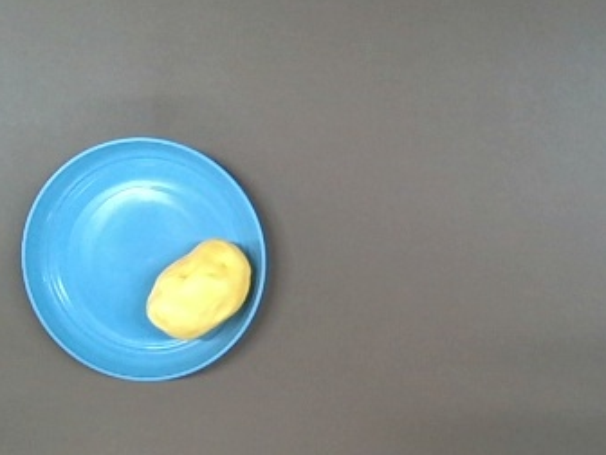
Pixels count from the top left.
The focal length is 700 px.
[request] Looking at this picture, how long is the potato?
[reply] ~88 mm
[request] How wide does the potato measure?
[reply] ~60 mm
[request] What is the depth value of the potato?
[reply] ~541 mm
